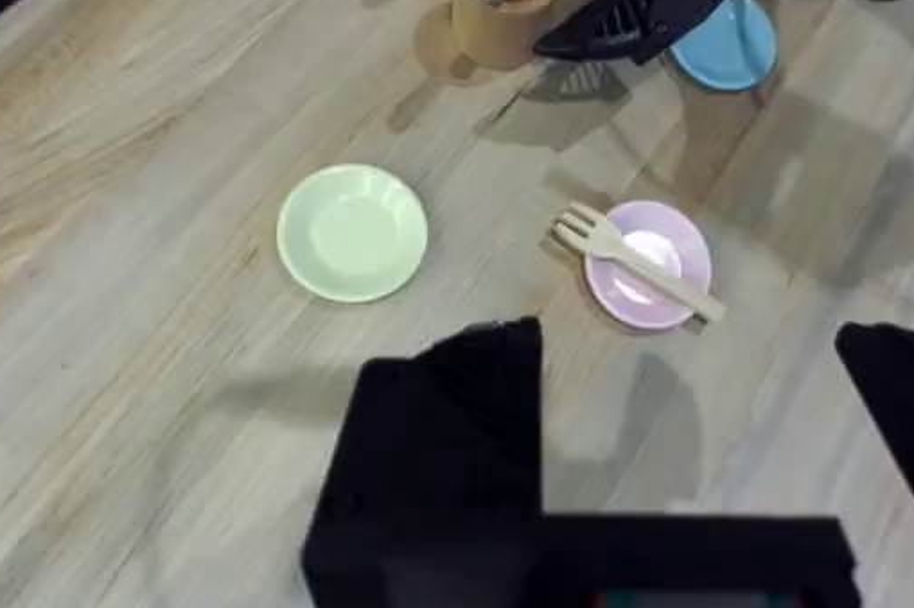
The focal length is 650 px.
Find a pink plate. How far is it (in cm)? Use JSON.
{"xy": [659, 232], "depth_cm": 40.1}
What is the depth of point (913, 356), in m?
0.141
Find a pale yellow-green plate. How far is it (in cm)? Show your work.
Pixel: (352, 219)
Endpoints: (277, 234), (426, 234)
Apparent size = 426 - 277 = 149 px
Physical size: about 7.9 cm
Depth = focal length * physical size / apparent size = 650 * 7.9 / 149 = 34.5 cm
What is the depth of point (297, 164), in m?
0.371
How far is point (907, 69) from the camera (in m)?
0.481
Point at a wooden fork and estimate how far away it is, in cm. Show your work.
Pixel: (588, 232)
Endpoints: (562, 215), (725, 313)
Apparent size = sqrt((725 - 562)^2 + (313 - 215)^2) = 190 px
Physical size: about 11.2 cm
Depth = focal length * physical size / apparent size = 650 * 11.2 / 190 = 38.3 cm
